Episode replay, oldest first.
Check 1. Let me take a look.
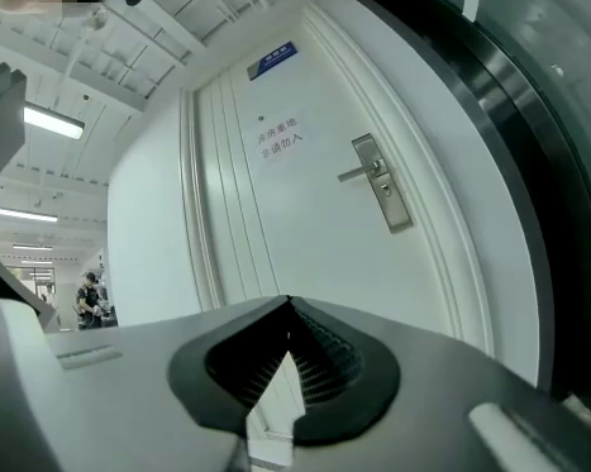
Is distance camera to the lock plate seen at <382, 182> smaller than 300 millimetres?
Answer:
no
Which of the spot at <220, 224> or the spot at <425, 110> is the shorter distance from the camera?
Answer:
the spot at <425, 110>
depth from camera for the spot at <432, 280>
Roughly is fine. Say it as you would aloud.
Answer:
five hundred fifteen millimetres
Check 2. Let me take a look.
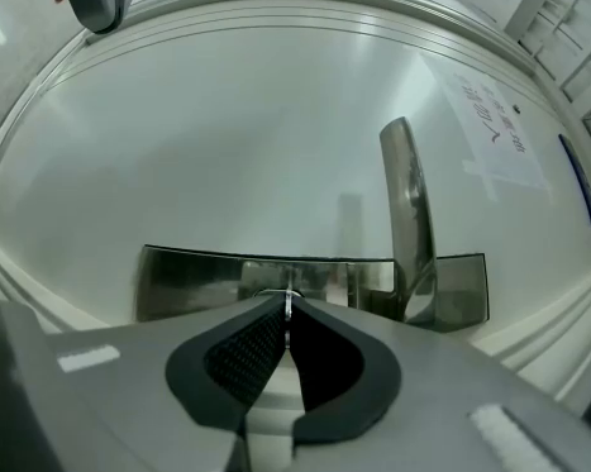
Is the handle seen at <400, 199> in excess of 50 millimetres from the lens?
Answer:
yes
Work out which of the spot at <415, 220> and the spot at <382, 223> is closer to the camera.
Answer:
the spot at <415, 220>
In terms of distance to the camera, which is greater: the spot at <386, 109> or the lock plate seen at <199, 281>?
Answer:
the spot at <386, 109>
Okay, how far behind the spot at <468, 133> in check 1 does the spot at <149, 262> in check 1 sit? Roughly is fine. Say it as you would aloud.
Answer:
six hundred eighty-two millimetres
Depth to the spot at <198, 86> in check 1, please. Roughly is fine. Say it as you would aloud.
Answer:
nine hundred thirty-nine millimetres
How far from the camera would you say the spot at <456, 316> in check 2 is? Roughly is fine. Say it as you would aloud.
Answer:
one hundred thirty-eight millimetres
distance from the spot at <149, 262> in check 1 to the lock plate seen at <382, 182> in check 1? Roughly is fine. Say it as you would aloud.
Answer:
one thousand three hundred ninety-two millimetres
